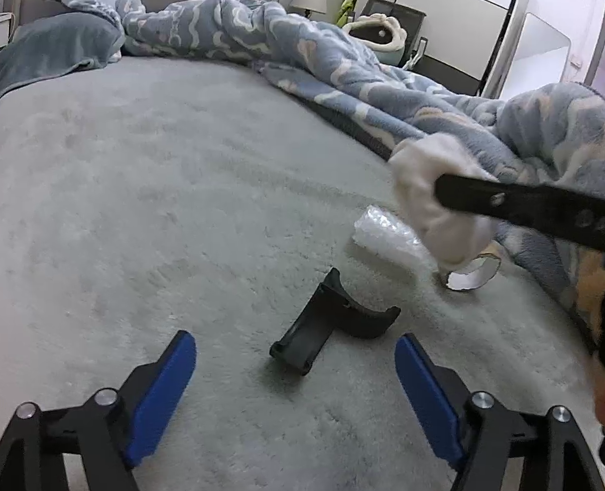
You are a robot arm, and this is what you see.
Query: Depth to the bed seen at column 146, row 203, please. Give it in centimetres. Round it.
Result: roughly 22 centimetres
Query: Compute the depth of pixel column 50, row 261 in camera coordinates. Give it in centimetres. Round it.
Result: roughly 15 centimetres
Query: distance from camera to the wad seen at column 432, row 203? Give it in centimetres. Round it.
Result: roughly 15 centimetres
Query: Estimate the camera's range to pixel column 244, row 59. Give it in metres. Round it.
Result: roughly 0.73 metres
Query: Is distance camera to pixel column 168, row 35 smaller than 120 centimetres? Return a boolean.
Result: true
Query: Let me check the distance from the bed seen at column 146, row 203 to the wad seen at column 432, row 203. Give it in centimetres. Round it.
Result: roughly 20 centimetres
